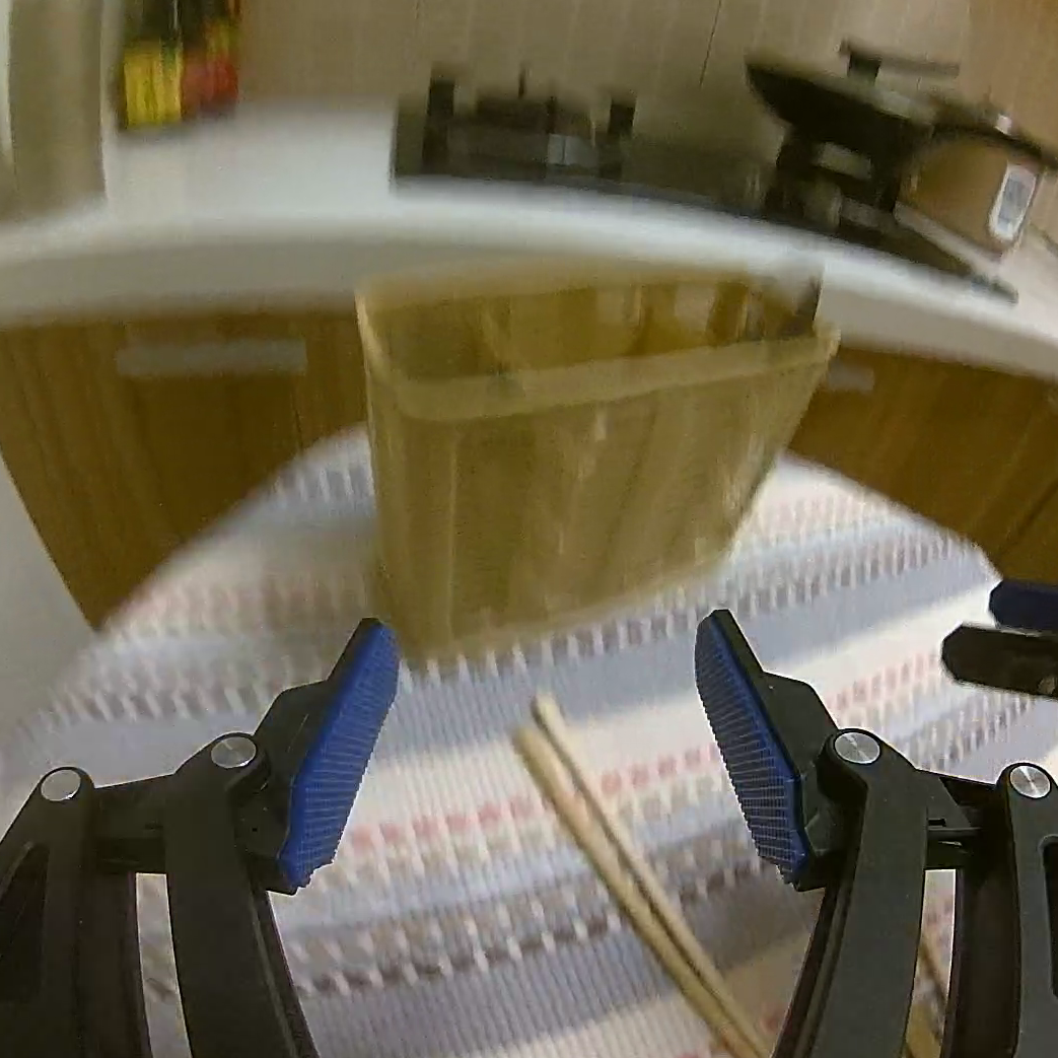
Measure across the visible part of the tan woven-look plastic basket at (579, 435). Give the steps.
Actual size ≈ 14.8 cm
Edges: (587, 264), (624, 594)
Size in pixels = √((624 − 587)² + (594 − 264)²) = 332 px
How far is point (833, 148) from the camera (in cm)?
64.8
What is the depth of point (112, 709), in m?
0.213
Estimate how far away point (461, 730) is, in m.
0.245
